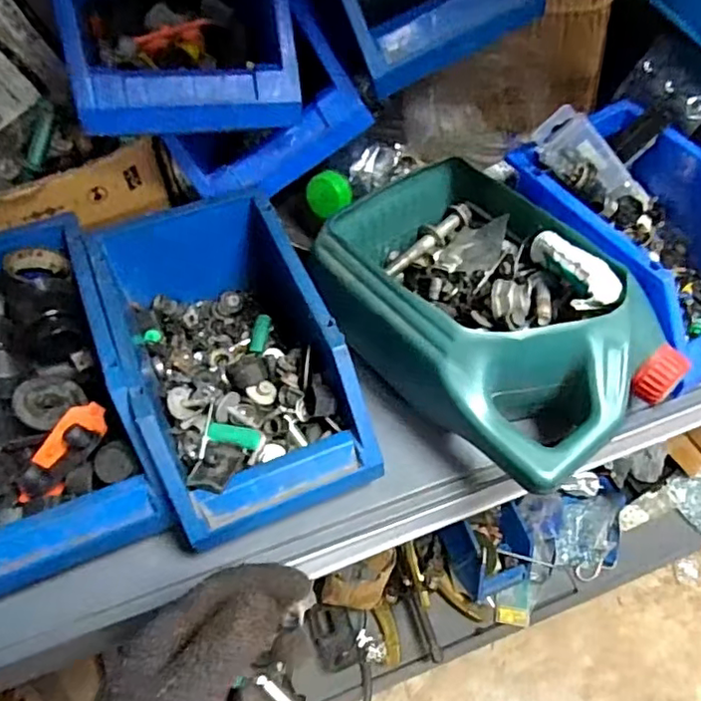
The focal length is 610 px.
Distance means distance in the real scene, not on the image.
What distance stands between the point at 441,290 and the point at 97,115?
296mm

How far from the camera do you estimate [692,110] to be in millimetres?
578

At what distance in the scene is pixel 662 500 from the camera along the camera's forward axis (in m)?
1.327

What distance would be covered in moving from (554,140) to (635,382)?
0.221 m

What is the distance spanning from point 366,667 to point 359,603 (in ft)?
0.443

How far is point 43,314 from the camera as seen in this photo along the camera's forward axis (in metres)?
0.466

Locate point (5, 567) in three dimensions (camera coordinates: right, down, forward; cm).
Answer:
(-22.6, 14.4, 41.0)

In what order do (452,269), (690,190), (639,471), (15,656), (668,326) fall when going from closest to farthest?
(15,656)
(668,326)
(452,269)
(690,190)
(639,471)

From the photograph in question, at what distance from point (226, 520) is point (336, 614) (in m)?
0.887

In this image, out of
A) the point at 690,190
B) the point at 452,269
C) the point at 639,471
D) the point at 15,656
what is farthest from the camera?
the point at 639,471

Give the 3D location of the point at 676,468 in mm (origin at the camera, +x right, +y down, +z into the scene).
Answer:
(747, 270, 1331)

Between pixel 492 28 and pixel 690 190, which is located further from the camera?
pixel 690 190

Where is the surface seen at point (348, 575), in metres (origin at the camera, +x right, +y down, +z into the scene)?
(-0.003, 0.438, 1.158)

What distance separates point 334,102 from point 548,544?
1079 mm

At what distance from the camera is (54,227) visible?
1.718ft

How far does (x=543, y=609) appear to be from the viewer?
124.2 cm

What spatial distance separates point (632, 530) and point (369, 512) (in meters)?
1.072

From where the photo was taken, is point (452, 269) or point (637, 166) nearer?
point (452, 269)

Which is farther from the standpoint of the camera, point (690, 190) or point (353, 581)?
point (353, 581)

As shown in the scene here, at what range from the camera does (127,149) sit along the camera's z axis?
0.528 meters

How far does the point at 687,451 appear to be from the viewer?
4.368ft

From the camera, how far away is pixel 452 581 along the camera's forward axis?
1.248m

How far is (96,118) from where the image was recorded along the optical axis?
45.0cm
